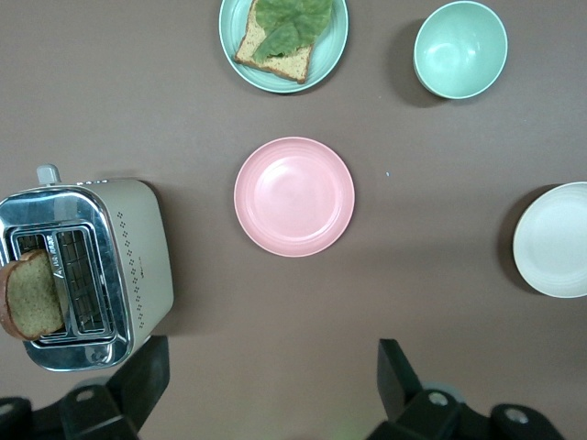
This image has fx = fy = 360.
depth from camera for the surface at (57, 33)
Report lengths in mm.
Looks like 572mm.
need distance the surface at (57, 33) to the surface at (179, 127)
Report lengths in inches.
They're about 9.6in apart.
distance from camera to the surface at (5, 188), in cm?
The camera is 61.6cm from the surface at (5, 188).
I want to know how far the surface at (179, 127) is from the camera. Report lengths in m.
Looks like 0.594m.
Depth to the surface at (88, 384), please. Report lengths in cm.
I'd estimate 10.9cm.
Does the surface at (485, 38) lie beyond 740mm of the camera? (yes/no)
no
